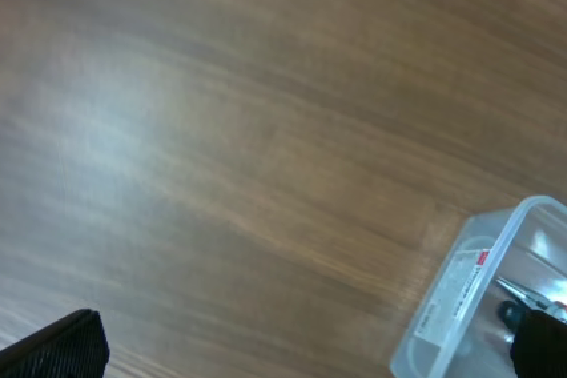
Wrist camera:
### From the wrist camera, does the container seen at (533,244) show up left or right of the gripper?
Right

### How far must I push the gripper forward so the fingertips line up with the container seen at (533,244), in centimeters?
27.2cm

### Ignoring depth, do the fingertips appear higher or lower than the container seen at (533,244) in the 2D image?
Lower

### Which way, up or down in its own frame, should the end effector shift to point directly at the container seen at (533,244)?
Down

